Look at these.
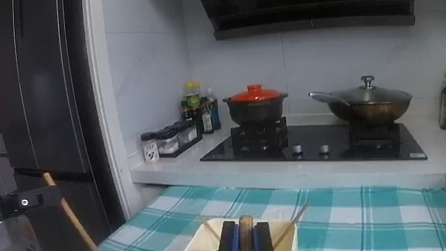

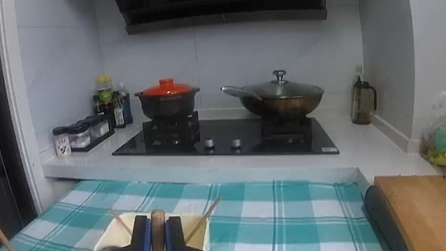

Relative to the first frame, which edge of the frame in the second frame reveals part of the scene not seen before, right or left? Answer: right
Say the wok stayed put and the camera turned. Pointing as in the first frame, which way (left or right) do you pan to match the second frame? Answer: right
